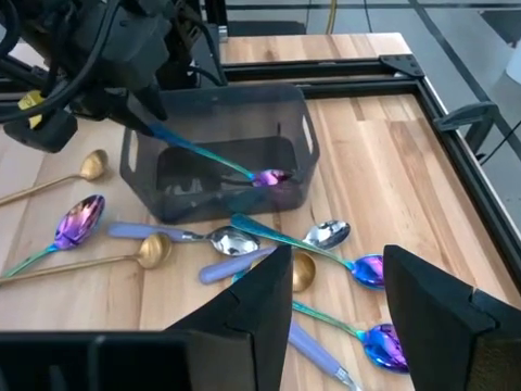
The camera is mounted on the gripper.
Q: If each object's y is its pixel distance from the top edge of the image, which is nearer zero, the gold spoon at pixel column 93, row 166 or the silver spoon at pixel column 237, row 243? Answer in JSON.
A: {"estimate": "the gold spoon"}
Q: Should I tell a person facing the camera to turn to their left from the silver spoon at pixel column 237, row 243 to find the iridescent teal-handled spoon at pixel column 364, row 267? Answer in JSON.
A: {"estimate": "yes"}
Q: Reading the image from its top edge downward, does the gold spoon at pixel column 93, row 166 come after the silver spoon at pixel column 237, row 243? Answer in JSON.
A: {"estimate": "no"}
Q: If a robot sorting these two by position mixed up its rule and ordered them right-to-left instead of left-to-right, which comes first, the gold spoon at pixel column 93, row 166 or the silver spoon at pixel column 237, row 243? Answer in JSON.
A: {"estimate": "the silver spoon"}
Q: To swap the iridescent teal-handled spoon at pixel column 364, row 267 and the gold spoon at pixel column 93, row 166, which way should someone at the camera slide the gold spoon at pixel column 93, row 166, right or left? Answer in JSON.
A: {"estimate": "right"}
